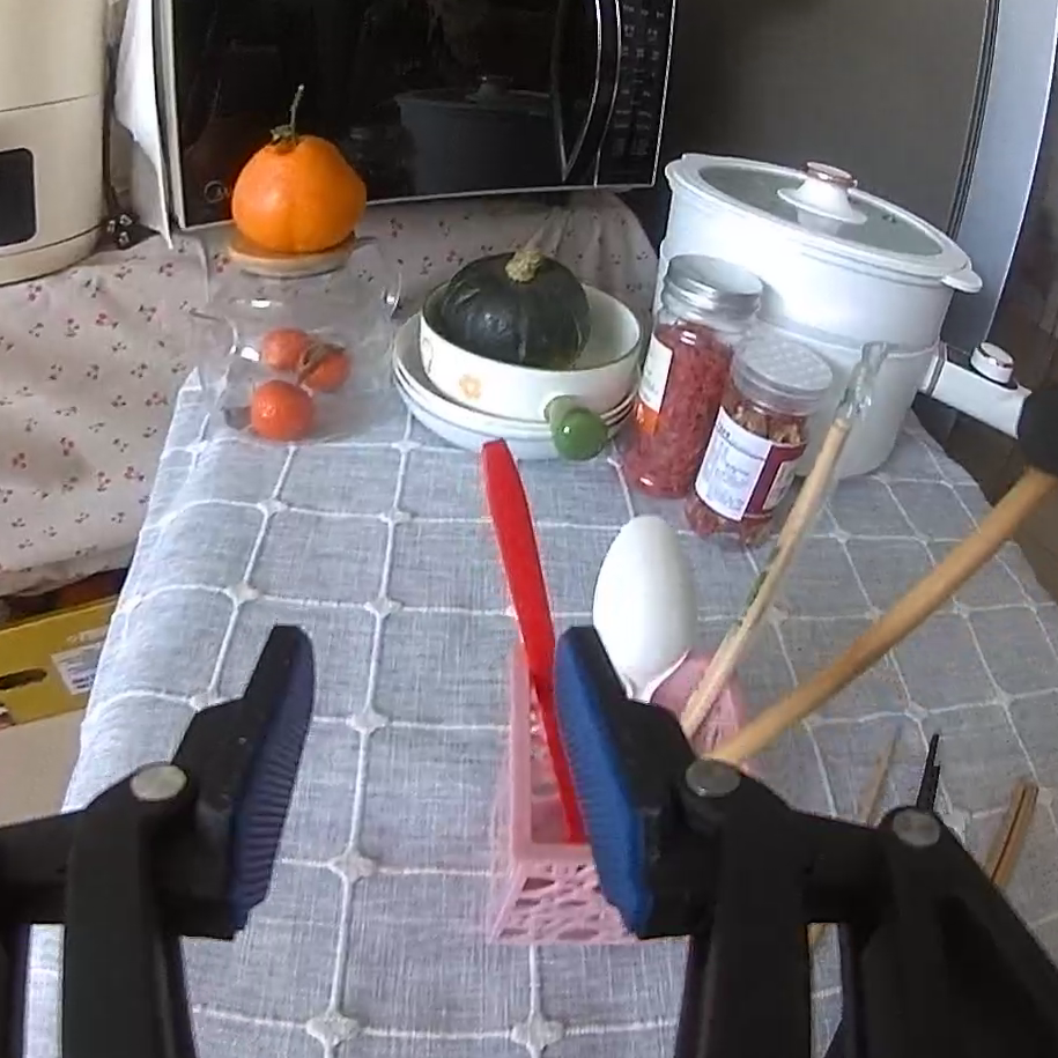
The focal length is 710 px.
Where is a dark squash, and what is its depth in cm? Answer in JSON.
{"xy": [510, 306], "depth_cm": 43.2}
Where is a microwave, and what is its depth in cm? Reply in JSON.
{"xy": [472, 46], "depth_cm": 48.6}
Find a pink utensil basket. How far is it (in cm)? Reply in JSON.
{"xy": [542, 892], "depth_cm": 18.3}
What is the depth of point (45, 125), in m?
0.428
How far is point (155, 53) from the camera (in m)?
0.394
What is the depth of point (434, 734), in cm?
29.5
